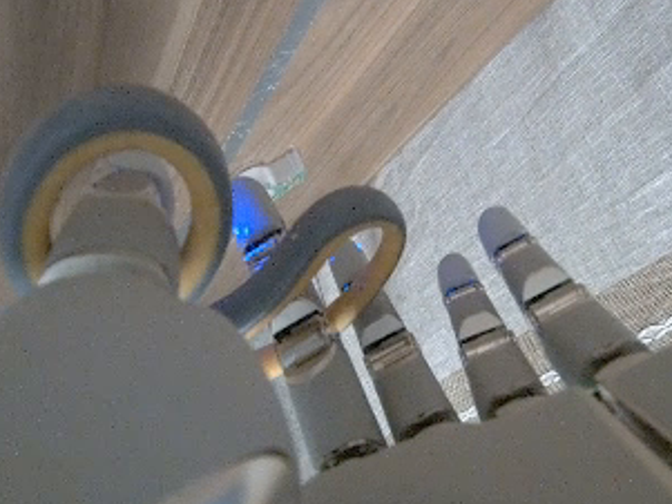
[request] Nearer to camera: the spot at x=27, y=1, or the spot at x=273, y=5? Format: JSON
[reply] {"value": "spot at x=27, y=1"}
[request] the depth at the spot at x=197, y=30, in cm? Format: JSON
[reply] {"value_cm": 31.1}
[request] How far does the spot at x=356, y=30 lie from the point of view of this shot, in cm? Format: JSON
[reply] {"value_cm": 38.0}
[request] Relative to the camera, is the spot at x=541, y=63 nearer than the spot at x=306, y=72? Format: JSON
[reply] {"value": false}
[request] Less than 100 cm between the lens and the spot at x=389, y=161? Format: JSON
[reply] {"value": true}
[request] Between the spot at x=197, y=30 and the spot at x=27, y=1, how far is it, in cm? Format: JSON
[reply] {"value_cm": 8.8}
